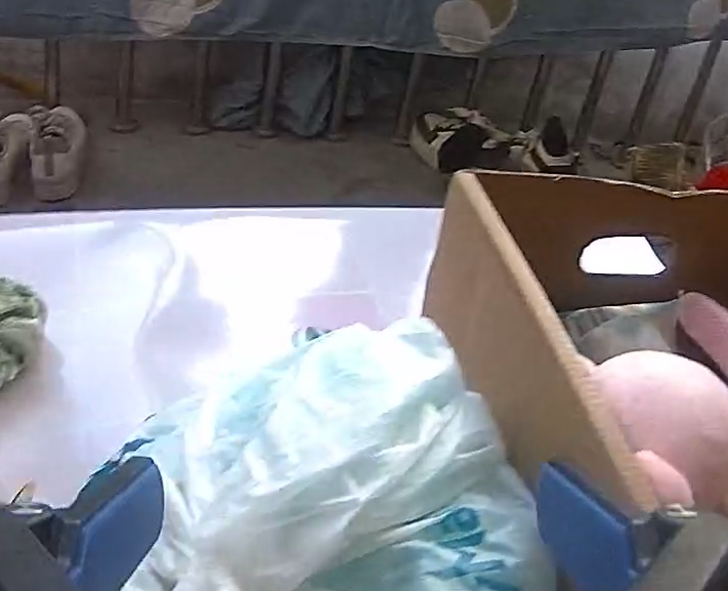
The box at (508, 332) has a depth from the camera of 37 centimetres.
The spot at pixel (419, 367) lies at roughly 32 centimetres from the camera.
Judging by eye, the spot at pixel (376, 376) is 31 centimetres from the camera.
The z-distance from the camera to the pink table at (190, 260) is 52 centimetres.
The depth of the spot at pixel (152, 171) exceeds that of the pale FamilyMart plastic bag at (344, 465) by 114 centimetres.
Of the toy at (682, 414) and the spot at pixel (234, 357), the lower depth value goes to the toy at (682, 414).
The depth of the spot at pixel (298, 108) is 156 centimetres.
